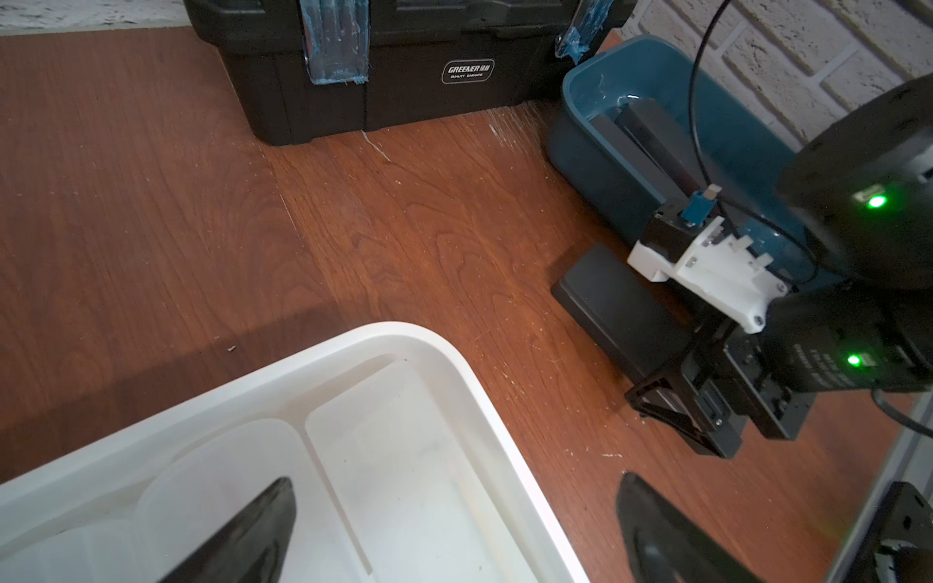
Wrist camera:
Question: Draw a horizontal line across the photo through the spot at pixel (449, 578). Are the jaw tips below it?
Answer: No.

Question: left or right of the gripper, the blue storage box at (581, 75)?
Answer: Right.

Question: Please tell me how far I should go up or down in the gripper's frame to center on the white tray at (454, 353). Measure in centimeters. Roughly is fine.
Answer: Down 3 centimeters.

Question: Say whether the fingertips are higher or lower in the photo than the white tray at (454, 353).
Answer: Lower.

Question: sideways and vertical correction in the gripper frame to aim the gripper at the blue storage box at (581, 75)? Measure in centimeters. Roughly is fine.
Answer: Right 13 centimeters, up 13 centimeters.

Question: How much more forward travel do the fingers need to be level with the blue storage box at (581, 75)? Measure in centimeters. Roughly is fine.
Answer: ~35 centimeters.

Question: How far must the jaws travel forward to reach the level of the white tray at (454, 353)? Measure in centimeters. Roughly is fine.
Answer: ~10 centimeters.

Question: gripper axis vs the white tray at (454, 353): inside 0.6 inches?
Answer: No.

